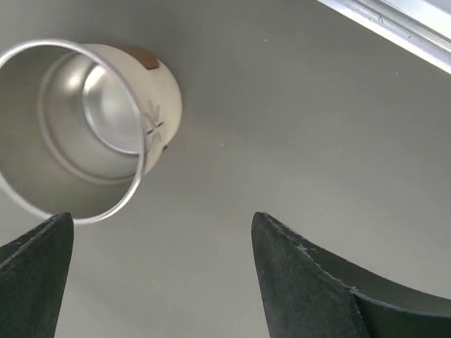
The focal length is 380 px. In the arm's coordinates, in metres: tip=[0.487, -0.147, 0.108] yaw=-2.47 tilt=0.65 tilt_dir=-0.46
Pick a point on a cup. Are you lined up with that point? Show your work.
Cup: at (78, 118)
Where the gripper would land if lowered vertically: (208, 163)
Offset right in the picture ~ -0.078 m
Offset up in the picture ~ 0.025 m
Picture right, in the arm's axes = (cos(yaw), sin(yaw)) = (cos(-2.47), sin(-2.47)) = (-0.783, -0.622)
Picture up, in the arm's axes = (-sin(yaw), cos(yaw)) = (0.622, -0.783)
Move = offset right * picture right + offset up * picture up = -0.078 * (-0.783, -0.622) + 0.025 * (0.622, -0.783) = (0.077, 0.029) m
Goal = tip + move = (0.487, -0.147) + (0.077, 0.029) = (0.564, -0.118) m
Distance to move = sqrt(0.077**2 + 0.029**2) = 0.082 m
Lined up (within 0.02 m)? 0.082 >= 0.02, so no
